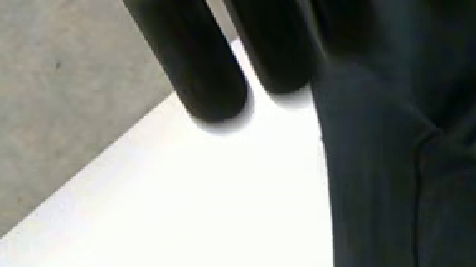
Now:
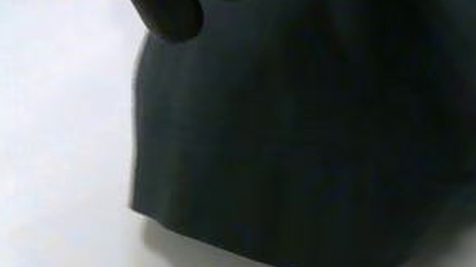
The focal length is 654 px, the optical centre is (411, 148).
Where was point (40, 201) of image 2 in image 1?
out of view
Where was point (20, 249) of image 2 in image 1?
out of view
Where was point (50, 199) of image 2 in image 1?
out of view
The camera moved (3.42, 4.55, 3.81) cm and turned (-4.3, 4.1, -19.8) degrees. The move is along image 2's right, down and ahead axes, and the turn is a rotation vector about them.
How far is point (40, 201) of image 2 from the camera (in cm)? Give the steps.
Same point in image 1: out of view, so can't triangulate
Estimated depth ≈ 24.8 cm
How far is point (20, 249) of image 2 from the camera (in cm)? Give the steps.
Same point in image 1: out of view, so can't triangulate
Estimated depth ≈ 22.7 cm
